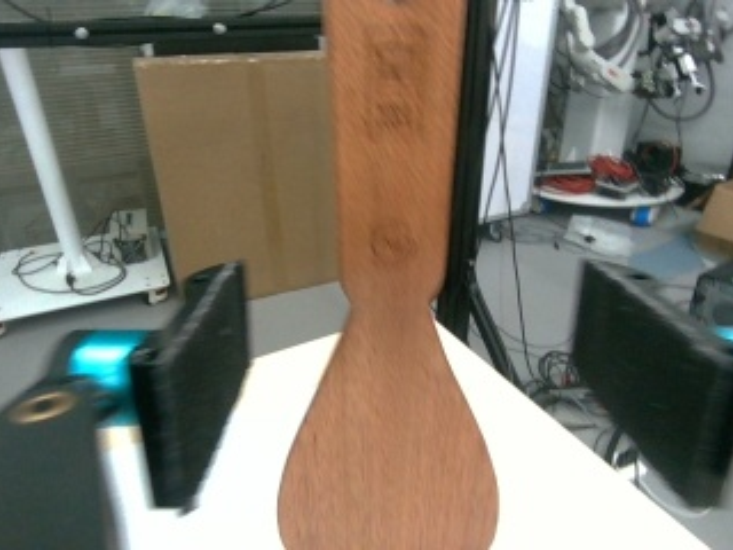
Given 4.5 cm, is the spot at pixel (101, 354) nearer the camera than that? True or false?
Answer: False.
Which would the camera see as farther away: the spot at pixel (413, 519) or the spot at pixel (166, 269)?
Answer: spot at pixel (166, 269)
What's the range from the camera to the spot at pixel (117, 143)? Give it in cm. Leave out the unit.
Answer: 224
